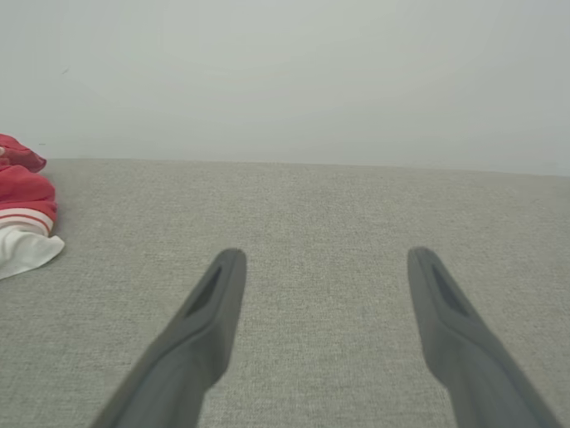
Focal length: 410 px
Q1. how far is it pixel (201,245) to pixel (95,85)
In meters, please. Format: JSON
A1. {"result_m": 0.427}

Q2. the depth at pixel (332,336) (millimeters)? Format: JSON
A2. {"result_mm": 230}

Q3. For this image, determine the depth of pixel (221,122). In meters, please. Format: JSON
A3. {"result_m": 0.636}

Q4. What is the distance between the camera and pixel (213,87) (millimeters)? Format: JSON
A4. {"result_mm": 610}

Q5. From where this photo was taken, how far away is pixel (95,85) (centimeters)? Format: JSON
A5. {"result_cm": 61.7}

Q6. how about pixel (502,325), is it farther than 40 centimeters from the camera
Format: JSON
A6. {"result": false}

